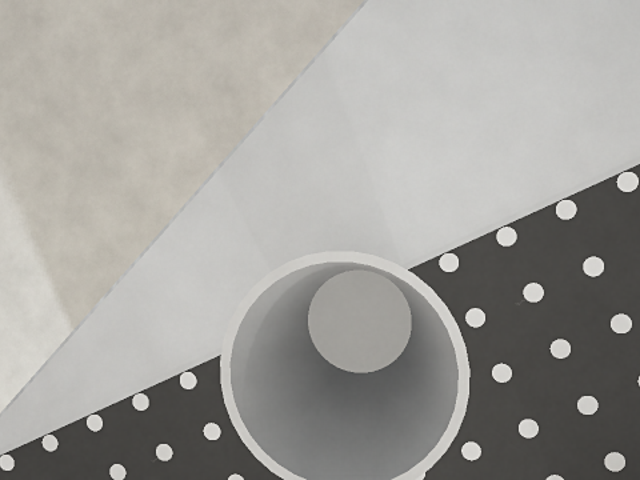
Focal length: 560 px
Find out if the cup at column 344, row 370 is farther than 50 cm from the camera Answer: No
Find the real distance, not the image one, between the cup at column 344, row 370 and the spot at pixel column 410, row 134. Answer: Approx. 10.2 cm
Compute the norm of the vector from the spot at pixel column 591, row 144 to the spot at pixel column 248, row 247. Answer: Approx. 14.6 cm
Ranking the spot at pixel column 324, row 240 and the spot at pixel column 280, row 367 by distance from the camera, which comes out farther? Answer: The spot at pixel column 324, row 240
What's the range from the camera to the spot at pixel column 410, row 134? Answer: Approx. 23.1 cm
